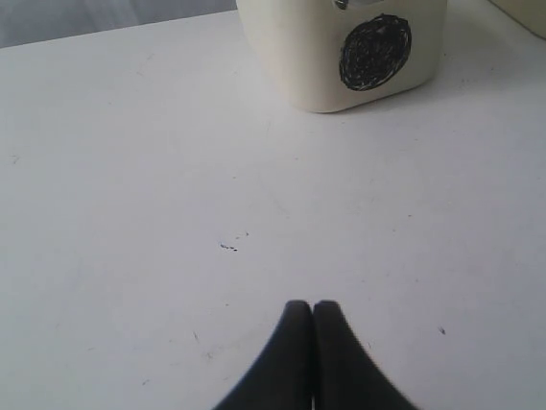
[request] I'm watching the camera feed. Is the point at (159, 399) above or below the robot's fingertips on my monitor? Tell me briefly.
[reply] The point at (159, 399) appears below the robot's fingertips in the photo.
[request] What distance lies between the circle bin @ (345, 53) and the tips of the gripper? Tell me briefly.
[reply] Looks like 29.9 centimetres.
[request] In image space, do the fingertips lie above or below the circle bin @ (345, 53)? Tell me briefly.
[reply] In the image, the fingertips are below the circle bin @ (345, 53).
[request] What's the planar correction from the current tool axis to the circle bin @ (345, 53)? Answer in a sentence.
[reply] It's 3.0 centimetres to the right and 5.6 centimetres up in the gripper's frame.
